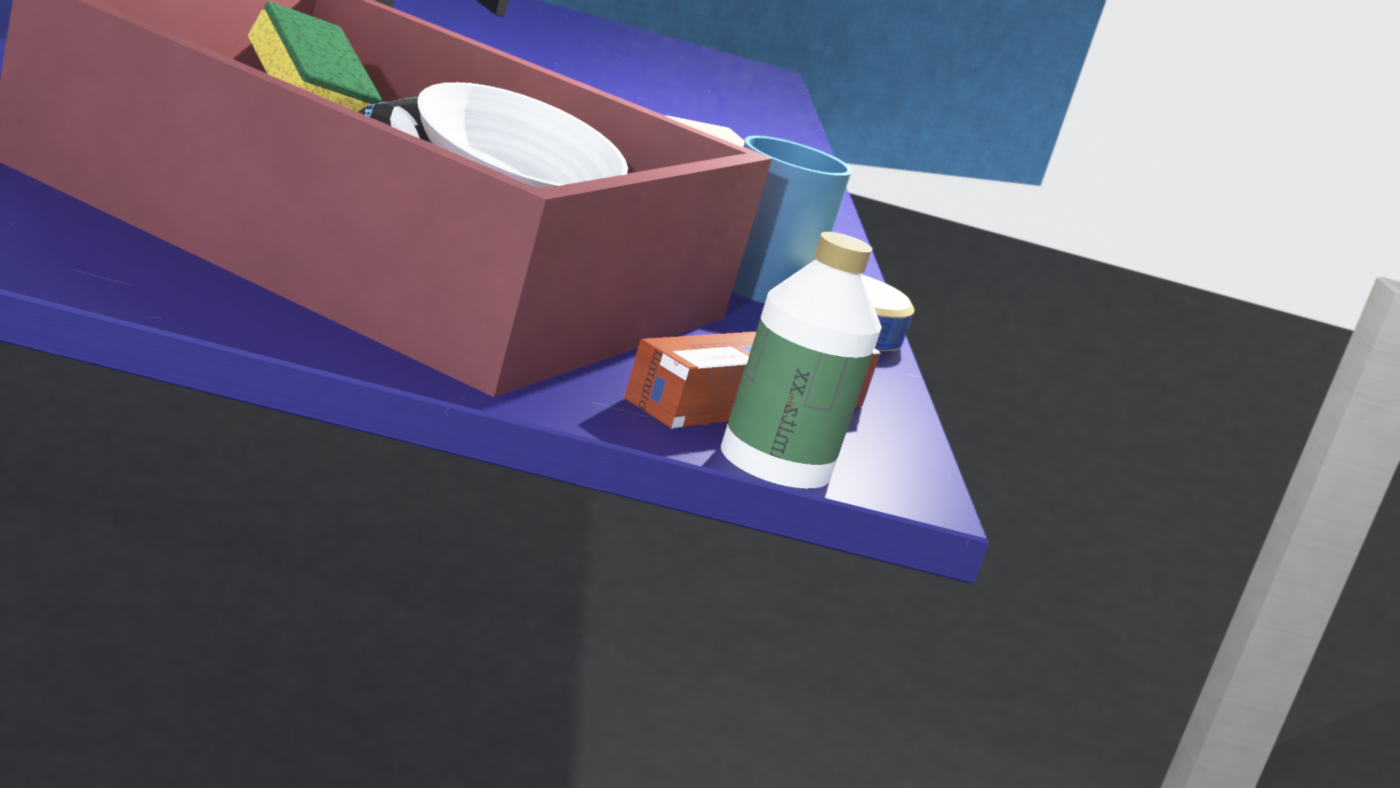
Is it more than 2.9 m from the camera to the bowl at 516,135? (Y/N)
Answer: N
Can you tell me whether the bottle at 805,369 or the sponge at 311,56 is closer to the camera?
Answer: bottle
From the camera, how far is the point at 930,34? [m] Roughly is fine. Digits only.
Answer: 6.3
